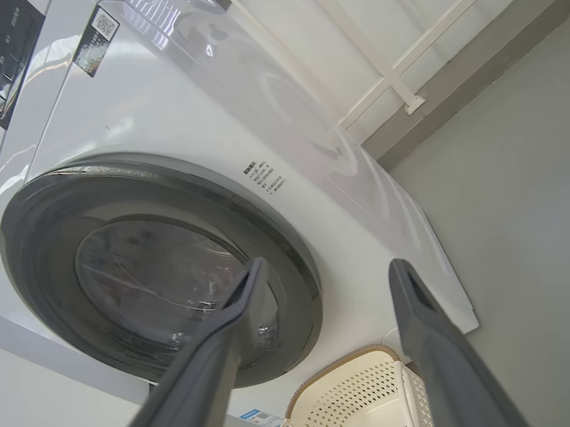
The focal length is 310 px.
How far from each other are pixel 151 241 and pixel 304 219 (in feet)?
0.860

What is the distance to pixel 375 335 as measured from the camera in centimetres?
50.5

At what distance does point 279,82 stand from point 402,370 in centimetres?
51.7

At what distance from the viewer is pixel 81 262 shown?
1.630 ft

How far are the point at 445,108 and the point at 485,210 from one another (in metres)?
0.441

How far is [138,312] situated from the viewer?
0.580 meters

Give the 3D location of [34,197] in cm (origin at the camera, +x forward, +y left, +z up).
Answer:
(38.7, 29.7, 1.9)

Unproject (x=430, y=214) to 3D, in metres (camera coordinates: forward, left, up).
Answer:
(0.767, -0.380, -0.002)

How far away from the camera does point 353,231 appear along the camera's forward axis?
39.7 centimetres

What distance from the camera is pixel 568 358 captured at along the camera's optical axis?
36.7 cm

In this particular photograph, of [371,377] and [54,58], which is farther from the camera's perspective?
[371,377]

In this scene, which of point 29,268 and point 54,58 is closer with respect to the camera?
point 54,58

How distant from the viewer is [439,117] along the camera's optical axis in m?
0.938

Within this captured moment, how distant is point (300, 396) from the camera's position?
1.918 feet

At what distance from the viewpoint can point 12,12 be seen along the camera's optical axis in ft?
1.038

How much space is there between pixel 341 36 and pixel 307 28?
0.114m

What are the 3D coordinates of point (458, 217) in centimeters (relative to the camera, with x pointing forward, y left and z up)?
(68.1, -40.6, -1.0)

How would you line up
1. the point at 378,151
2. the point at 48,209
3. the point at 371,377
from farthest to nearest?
the point at 378,151
the point at 371,377
the point at 48,209

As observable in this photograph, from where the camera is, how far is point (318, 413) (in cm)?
59.0

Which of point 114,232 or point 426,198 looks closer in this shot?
point 114,232

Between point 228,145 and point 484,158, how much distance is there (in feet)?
2.220

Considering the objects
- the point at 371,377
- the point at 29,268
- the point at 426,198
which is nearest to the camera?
the point at 29,268

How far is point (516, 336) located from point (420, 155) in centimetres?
66.9
